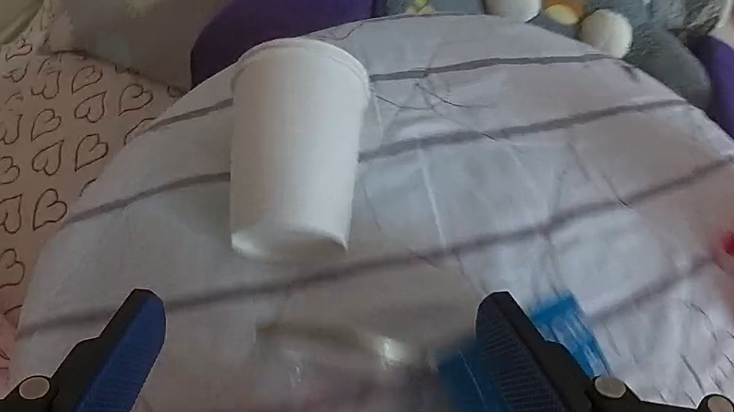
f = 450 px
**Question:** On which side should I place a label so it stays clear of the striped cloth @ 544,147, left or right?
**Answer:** Left

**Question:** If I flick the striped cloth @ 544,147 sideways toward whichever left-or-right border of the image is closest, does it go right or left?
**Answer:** Right

